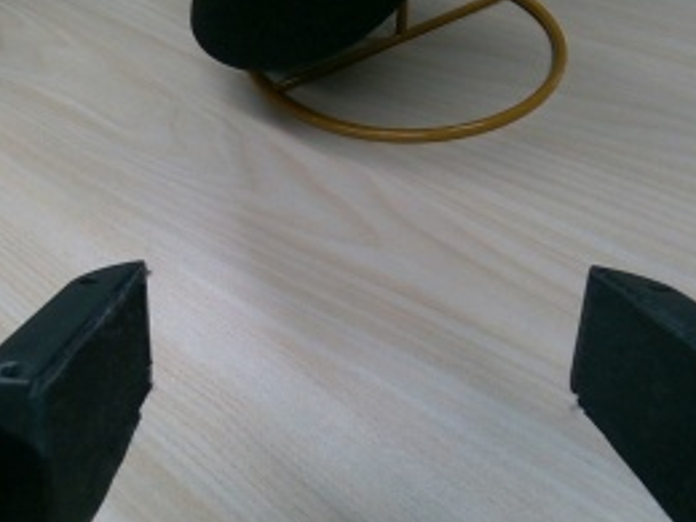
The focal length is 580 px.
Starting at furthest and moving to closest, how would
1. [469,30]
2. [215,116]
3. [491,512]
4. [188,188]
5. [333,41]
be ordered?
1. [469,30]
2. [215,116]
3. [188,188]
4. [333,41]
5. [491,512]

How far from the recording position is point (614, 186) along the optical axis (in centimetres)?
23.4

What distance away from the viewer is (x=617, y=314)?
8.8 centimetres

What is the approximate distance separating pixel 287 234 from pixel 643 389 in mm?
150

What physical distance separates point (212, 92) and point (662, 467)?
24.3 cm

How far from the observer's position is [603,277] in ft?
0.30

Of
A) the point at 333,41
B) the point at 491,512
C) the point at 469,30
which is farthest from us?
the point at 469,30

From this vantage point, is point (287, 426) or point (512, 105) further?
point (512, 105)

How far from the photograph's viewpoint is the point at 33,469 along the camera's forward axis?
63 mm

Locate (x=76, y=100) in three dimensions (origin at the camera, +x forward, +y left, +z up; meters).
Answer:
(0.268, 0.131, 0.077)

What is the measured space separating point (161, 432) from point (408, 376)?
75 millimetres

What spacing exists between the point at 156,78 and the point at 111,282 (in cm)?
22.2

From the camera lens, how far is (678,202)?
228mm

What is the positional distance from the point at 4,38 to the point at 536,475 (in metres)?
0.33

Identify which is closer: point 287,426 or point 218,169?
point 287,426

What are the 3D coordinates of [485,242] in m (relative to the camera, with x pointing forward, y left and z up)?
(0.215, -0.049, 0.007)

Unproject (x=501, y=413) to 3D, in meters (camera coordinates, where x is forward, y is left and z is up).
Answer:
(0.174, -0.044, -0.044)

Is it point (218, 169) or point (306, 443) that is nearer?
point (306, 443)

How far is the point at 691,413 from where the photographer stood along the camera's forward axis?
0.248ft

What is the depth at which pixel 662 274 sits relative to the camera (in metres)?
0.21

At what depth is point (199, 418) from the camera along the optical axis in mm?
171

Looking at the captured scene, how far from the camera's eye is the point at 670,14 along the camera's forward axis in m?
0.31

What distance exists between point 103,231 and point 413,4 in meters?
0.21
